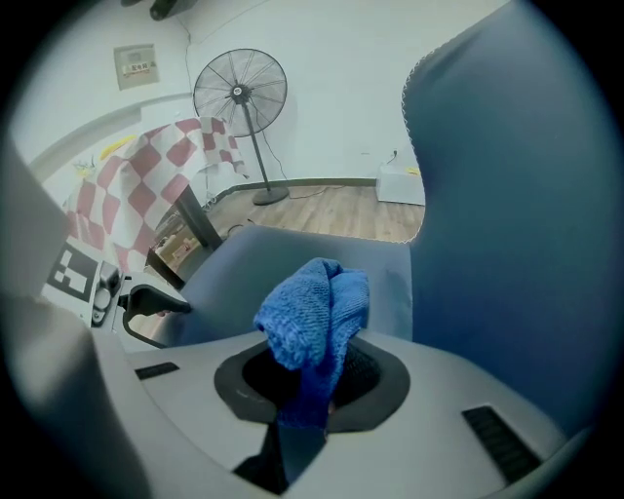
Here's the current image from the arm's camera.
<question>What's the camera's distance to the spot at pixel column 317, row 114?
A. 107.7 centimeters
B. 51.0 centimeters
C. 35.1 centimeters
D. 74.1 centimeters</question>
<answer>A</answer>
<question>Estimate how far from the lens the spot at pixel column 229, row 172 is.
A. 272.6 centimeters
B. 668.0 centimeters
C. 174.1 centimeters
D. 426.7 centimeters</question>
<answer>C</answer>
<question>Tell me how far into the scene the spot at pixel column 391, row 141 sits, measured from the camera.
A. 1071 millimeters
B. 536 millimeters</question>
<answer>A</answer>
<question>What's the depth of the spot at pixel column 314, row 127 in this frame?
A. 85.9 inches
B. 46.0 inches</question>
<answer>B</answer>
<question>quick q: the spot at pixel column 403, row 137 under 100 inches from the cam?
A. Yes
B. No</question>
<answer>A</answer>
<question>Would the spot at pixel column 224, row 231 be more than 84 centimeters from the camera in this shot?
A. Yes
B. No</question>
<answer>A</answer>
